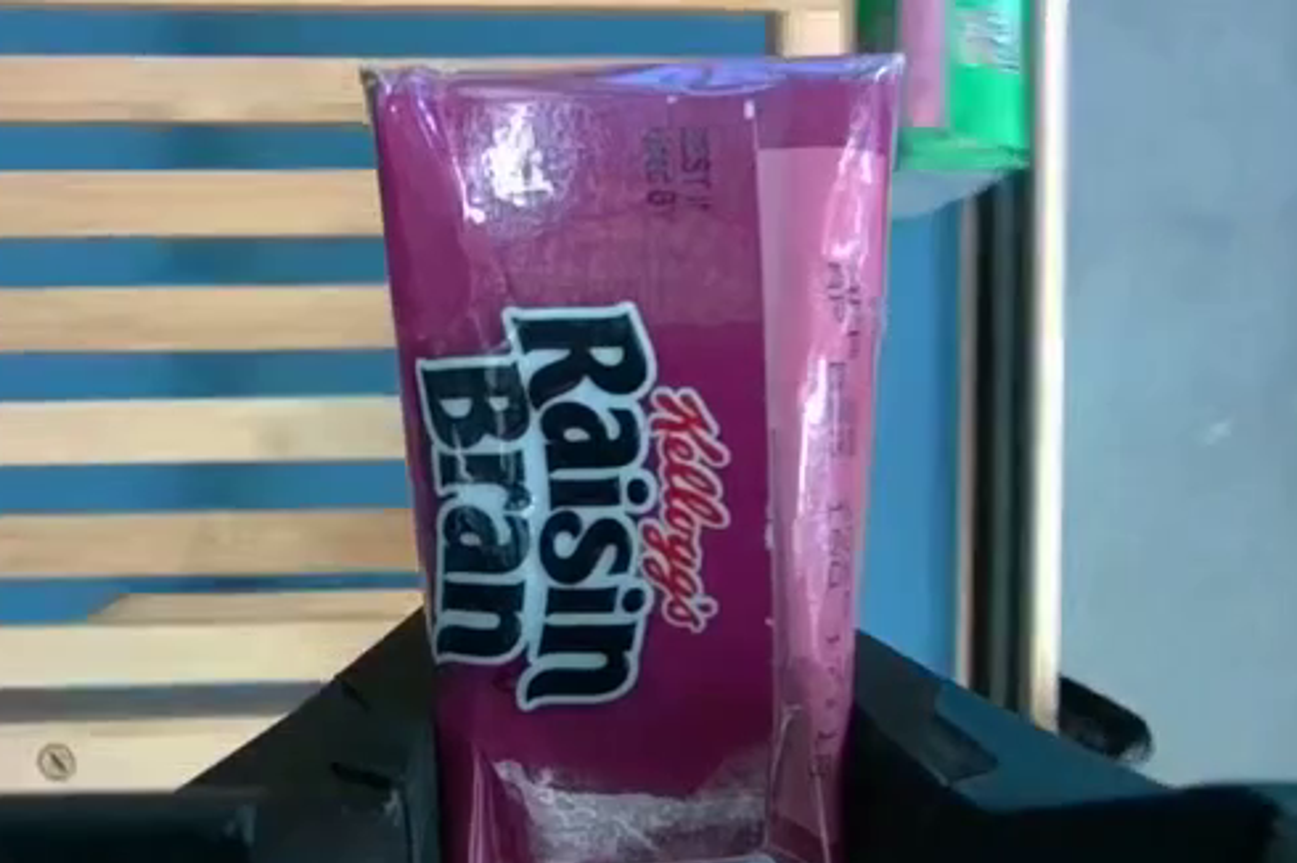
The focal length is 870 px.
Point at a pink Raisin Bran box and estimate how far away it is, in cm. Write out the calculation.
Pixel: (639, 207)
Endpoints: (414, 487), (864, 475)
Apparent size = √((864 - 414)² + (487 - 475)²) = 450 px
Physical size ≈ 3.9 cm
Distance from the camera = focal length × physical size / apparent size = 870 × 3.9 / 450 = 7.5 cm
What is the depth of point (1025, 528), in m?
0.38
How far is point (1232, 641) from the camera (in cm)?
130.6
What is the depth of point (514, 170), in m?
0.07
